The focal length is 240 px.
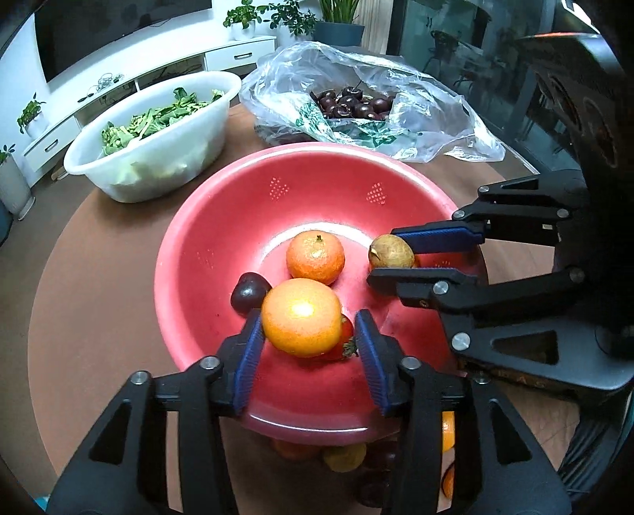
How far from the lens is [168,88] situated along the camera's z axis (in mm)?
258

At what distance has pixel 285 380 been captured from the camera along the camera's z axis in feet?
0.40

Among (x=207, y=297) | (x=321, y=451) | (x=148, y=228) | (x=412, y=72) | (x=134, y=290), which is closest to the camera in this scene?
(x=321, y=451)

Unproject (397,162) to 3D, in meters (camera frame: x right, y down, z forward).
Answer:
(0.067, -0.070, 0.169)

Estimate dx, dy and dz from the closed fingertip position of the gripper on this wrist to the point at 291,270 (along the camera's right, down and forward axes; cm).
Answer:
(-1.1, -2.4, 2.7)

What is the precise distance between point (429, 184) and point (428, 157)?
9.1cm

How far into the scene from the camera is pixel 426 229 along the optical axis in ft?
0.42

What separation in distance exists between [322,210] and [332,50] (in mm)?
212

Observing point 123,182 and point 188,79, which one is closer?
point 123,182

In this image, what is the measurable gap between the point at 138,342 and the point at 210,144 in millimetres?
199

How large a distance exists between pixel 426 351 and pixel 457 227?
0.07 m

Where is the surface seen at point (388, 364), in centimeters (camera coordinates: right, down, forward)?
(2.7, 3.8, 7.5)

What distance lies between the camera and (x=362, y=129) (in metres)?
0.21

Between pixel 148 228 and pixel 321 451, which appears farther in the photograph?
pixel 148 228

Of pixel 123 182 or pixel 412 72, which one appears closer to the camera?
pixel 123 182

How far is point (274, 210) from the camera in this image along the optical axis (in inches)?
7.49

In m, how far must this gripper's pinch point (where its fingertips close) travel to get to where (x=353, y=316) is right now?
0.04

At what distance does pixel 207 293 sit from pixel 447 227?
0.14 meters

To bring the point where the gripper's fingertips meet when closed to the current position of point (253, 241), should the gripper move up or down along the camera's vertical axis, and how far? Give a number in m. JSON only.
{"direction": "up", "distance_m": 0.044}

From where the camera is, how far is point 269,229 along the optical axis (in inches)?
7.49

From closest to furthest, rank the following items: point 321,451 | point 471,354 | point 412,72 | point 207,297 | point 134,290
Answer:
point 471,354 → point 321,451 → point 207,297 → point 134,290 → point 412,72

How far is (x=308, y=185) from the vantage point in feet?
0.62

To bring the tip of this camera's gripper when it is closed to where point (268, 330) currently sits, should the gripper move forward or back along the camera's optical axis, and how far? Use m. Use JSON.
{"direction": "back", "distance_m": 0.029}

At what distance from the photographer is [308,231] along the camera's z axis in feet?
0.53

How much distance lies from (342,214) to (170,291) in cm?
14.2

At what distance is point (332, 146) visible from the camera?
178 millimetres

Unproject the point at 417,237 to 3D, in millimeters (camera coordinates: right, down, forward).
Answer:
(63, -9, 133)
